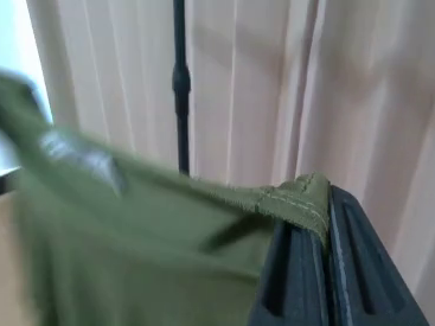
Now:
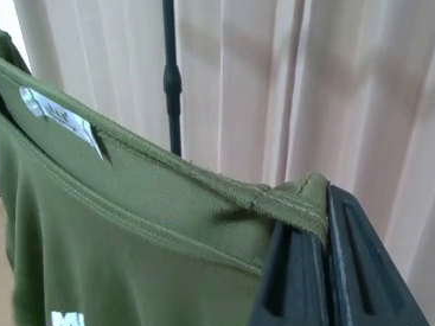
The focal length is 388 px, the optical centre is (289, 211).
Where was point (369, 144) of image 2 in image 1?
[380, 149]
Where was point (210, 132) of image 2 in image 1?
[219, 133]
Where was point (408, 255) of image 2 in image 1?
[418, 263]
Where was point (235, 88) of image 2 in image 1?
[245, 90]
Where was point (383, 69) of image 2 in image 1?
[397, 73]
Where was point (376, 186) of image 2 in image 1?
[387, 192]
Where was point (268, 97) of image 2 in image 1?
[278, 100]
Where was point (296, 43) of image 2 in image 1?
[309, 45]
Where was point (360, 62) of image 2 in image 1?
[374, 66]
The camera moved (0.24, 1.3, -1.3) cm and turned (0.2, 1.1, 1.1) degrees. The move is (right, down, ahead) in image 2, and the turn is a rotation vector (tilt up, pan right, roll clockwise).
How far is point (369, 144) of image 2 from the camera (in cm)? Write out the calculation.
Same point in image 1: (380, 149)
Lens distortion: small
Without the rotation = (380, 149) rotated by (-0.2, -1.1, -1.1) degrees = (371, 149)
Disparity in y = 149 - 144 = 5 px, too small to triangulate
Depth by eye ≈ 80.2 cm
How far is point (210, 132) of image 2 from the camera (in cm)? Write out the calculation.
Same point in image 1: (219, 133)
Lens distortion: small
Without the rotation = (219, 133) rotated by (-0.2, -1.1, -1.1) degrees = (210, 136)
Disparity in y = 136 - 132 = 4 px, too small to triangulate
Depth by eye ≈ 96.3 cm
